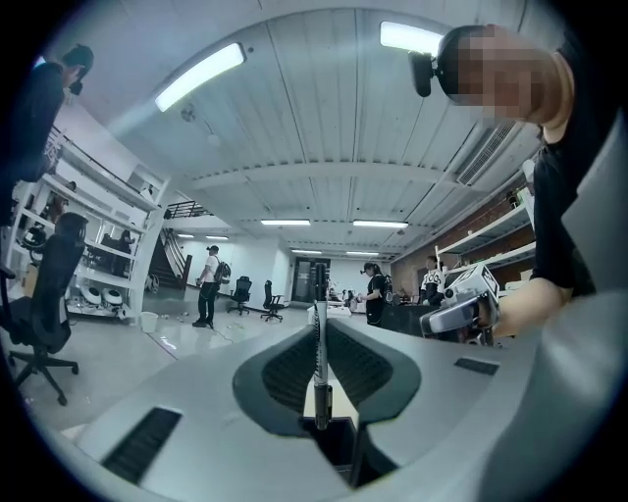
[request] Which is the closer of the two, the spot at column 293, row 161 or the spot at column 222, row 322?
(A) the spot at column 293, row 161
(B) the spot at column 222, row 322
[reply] A
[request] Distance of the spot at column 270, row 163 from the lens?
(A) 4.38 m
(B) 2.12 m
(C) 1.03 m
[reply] B
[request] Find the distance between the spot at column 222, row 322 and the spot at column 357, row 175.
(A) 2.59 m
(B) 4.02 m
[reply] B
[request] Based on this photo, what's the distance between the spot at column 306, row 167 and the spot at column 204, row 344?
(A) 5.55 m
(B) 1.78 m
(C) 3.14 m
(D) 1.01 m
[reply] C
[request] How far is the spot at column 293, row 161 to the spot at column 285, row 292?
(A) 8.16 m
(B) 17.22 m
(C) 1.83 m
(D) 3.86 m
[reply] D
